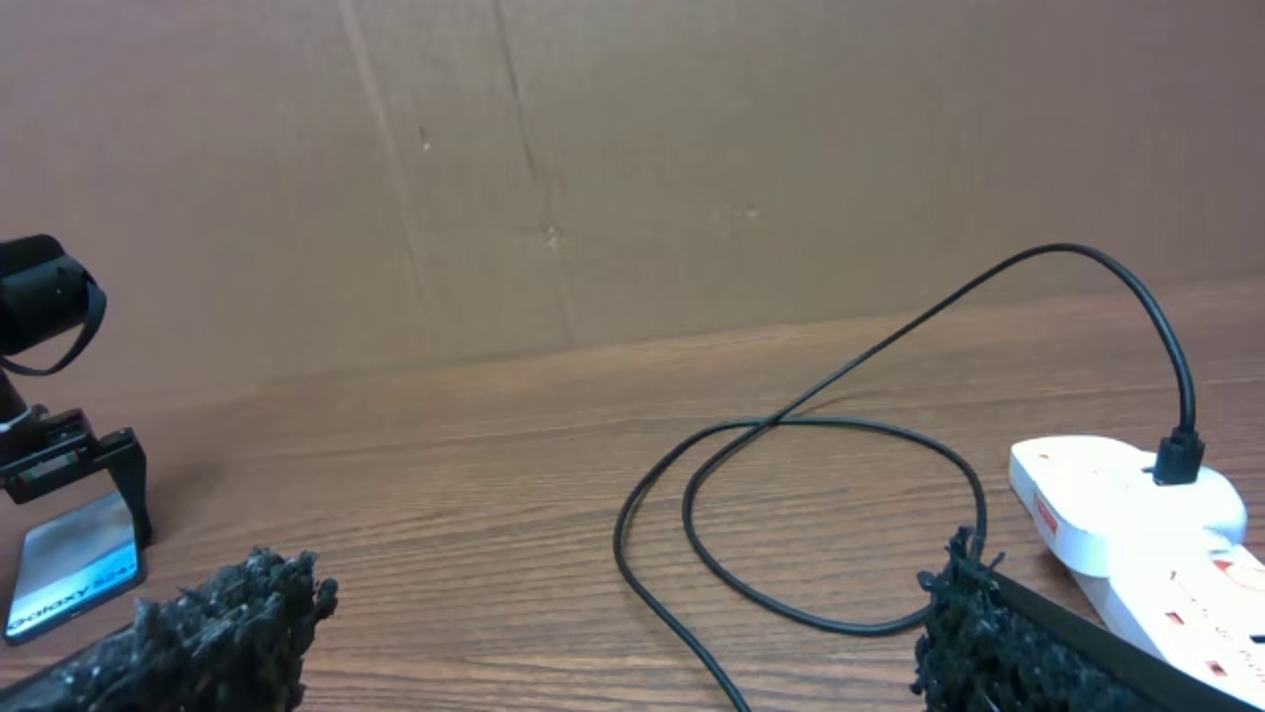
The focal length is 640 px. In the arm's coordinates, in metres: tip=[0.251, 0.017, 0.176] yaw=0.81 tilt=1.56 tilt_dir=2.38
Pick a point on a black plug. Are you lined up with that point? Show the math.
Black plug: at (1179, 457)
Going straight down, the gripper lands: below the picture
Offset right in the picture ≈ 0.210 m
Offset up in the picture ≈ 0.149 m
Picture right, in the arm's axes = (cos(yaw), sin(yaw)) = (cos(0.81), sin(0.81)) = (0.689, 0.724)
Picture up, in the arm's axes = (-sin(yaw), cos(yaw)) = (-0.724, 0.689)
Move = offset right × picture right + offset up × picture up = 0.210 × (0.689, 0.724) + 0.149 × (-0.724, 0.689) = (0.037, 0.255) m
Goal = tip + move = (0.251, 0.017) + (0.037, 0.255) = (0.288, 0.272) m
Length of the move = √(0.037² + 0.255²) = 0.258 m
Lined up (within 0.02 m)? 0.258 ≥ 0.02, so no
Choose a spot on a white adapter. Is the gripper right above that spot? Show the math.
White adapter: at (1143, 536)
Going straight down, the gripper lands: below the picture
Offset right in the picture ≈ 0.189 m
Offset up in the picture ≈ 0.133 m
Picture right, in the arm's axes = (cos(yaw), sin(yaw)) = (cos(0.81), sin(0.81)) = (0.689, 0.724)
Picture up, in the arm's axes = (-sin(yaw), cos(yaw)) = (-0.724, 0.689)
Move = offset right × picture right + offset up × picture up = 0.189 × (0.689, 0.724) + 0.133 × (-0.724, 0.689) = (0.034, 0.228) m
Goal = tip + move = (0.251, 0.017) + (0.034, 0.228) = (0.285, 0.245) m
Length of the move = √(0.034² + 0.228²) = 0.231 m
Lined up (within 0.02 m)? 0.231 ≥ 0.02, so no
